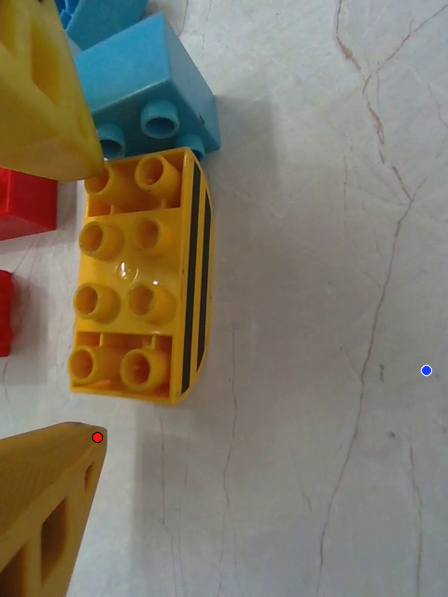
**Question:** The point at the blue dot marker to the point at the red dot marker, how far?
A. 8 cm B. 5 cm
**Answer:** A. 8 cm

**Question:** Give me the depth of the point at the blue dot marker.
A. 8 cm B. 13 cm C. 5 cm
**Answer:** A. 8 cm

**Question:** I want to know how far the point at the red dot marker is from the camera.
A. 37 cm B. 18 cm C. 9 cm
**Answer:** C. 9 cm

